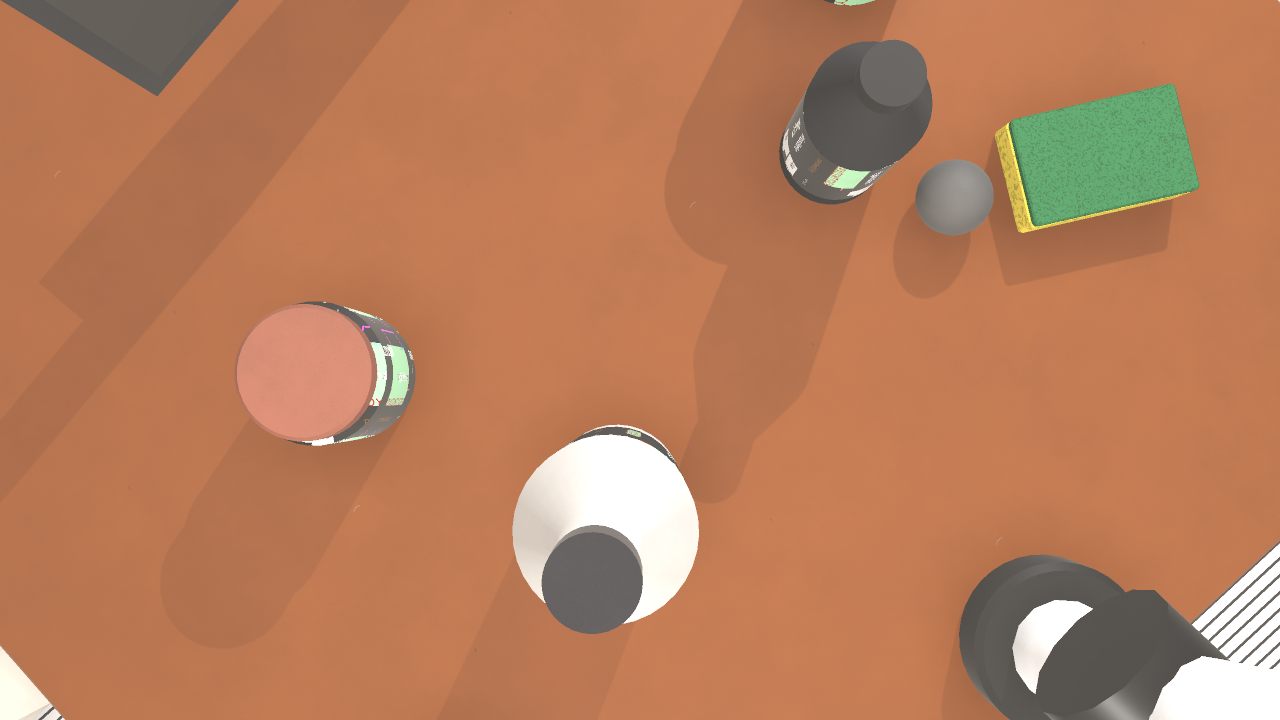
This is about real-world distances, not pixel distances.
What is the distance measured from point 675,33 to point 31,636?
20.40 inches

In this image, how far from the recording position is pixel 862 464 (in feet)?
1.993

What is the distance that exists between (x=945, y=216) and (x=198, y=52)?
447 millimetres

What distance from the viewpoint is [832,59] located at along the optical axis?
50.3 centimetres

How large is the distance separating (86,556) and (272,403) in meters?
0.193

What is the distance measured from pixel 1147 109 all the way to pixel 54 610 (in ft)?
2.270

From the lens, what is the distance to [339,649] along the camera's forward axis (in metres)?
0.605

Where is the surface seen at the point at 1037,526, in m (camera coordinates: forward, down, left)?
(0.606, 0.097, -0.233)

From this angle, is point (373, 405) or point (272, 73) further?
point (272, 73)

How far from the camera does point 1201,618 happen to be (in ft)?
4.926

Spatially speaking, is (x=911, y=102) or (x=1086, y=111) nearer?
(x=911, y=102)

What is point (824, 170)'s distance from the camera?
0.541 meters

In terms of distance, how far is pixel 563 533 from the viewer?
0.343 m

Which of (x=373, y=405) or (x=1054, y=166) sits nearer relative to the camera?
(x=373, y=405)

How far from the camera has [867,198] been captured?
61.3 cm

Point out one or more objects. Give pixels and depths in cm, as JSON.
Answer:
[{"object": "bottle", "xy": [856, 120], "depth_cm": 48.5}, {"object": "sponge", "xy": [1096, 158], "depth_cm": 58.4}]

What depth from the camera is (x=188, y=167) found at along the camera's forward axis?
614mm

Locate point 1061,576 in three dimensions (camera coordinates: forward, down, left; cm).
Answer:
(57.0, 11.9, -23.2)
